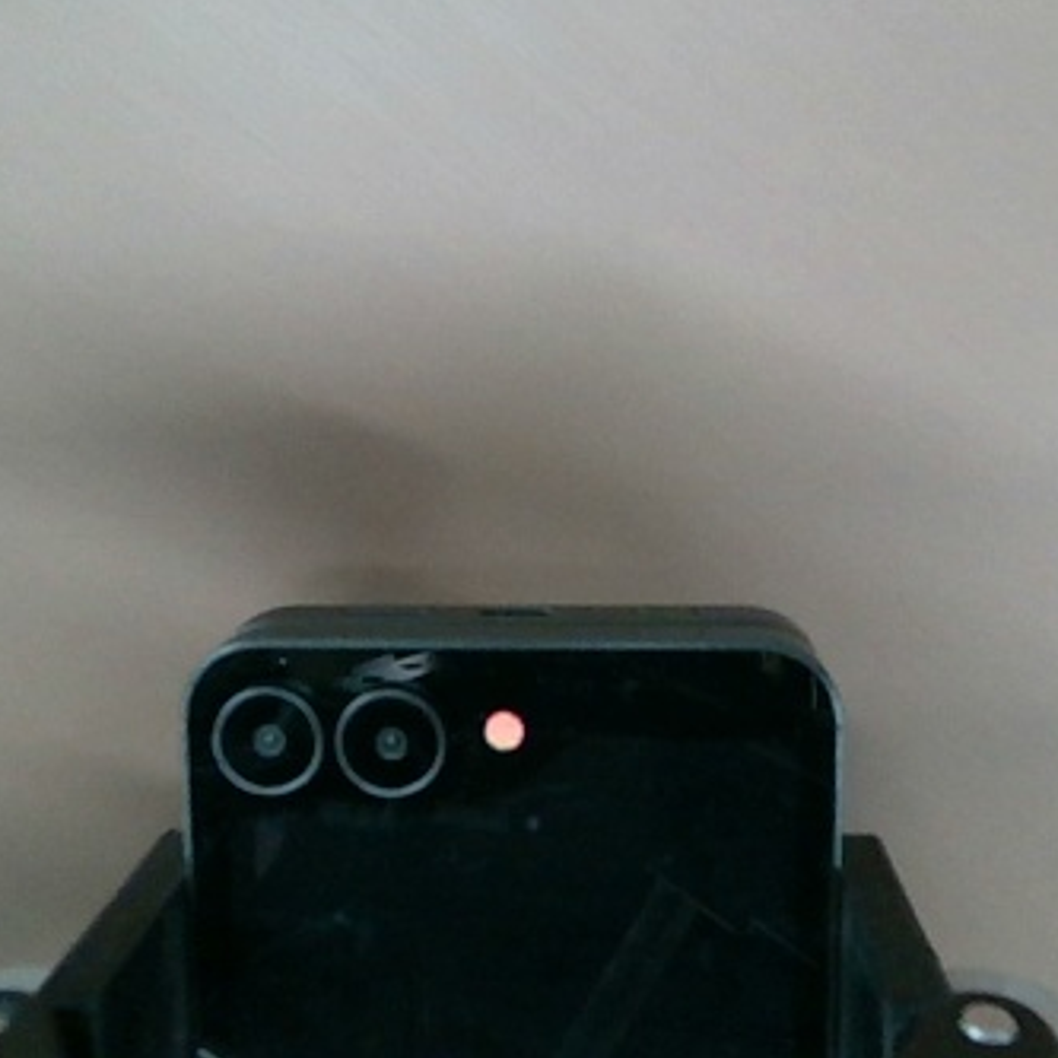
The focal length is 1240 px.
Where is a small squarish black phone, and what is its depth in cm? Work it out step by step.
Position in the image: (513, 846)
Opposite edges: (192, 884), (834, 884)
Span in pixels = 834 − 192 = 642 px
Physical span ≈ 6.9 cm
Depth = focal length × physical span ÷ span in pixels = 1240 × 6.9 ÷ 642 = 13.3 cm
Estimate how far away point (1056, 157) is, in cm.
18.9
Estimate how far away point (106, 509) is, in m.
0.188
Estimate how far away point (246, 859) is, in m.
0.131
